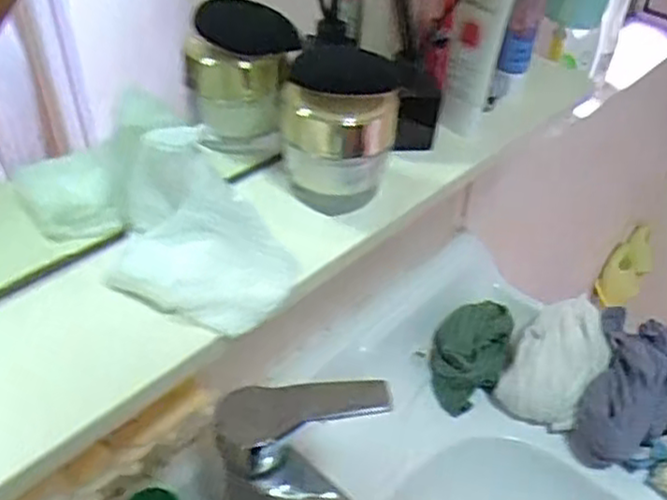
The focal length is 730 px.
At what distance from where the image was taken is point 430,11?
1.888ft

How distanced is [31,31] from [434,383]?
1.567 m

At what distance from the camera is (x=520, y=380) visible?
75.4 centimetres

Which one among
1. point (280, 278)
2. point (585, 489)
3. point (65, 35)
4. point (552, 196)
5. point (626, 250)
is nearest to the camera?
point (280, 278)

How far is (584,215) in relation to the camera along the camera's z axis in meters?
1.413

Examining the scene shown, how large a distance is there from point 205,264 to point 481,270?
0.514m

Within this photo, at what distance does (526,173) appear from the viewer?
114.4 cm

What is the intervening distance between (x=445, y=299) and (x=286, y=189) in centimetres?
37.9

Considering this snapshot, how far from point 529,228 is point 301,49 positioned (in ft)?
3.124

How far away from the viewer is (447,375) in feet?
2.511

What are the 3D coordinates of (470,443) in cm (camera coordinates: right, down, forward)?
(13.8, 19.6, 73.2)

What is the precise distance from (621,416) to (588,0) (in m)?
0.405

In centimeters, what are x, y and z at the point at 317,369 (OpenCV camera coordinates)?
(-1.5, 11.6, 70.8)

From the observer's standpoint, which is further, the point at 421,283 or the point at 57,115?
the point at 57,115

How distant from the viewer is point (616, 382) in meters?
0.719

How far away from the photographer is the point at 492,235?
1.353 meters

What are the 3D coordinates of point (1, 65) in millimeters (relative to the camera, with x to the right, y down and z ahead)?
(-820, -457, 1853)

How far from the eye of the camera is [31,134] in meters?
1.945

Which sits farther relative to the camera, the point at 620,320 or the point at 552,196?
the point at 552,196

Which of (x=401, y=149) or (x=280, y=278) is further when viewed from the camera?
(x=401, y=149)

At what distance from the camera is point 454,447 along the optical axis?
0.731 m

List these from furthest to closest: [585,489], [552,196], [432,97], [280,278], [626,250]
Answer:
1. [626,250]
2. [552,196]
3. [585,489]
4. [432,97]
5. [280,278]

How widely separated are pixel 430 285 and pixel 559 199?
59.4 cm
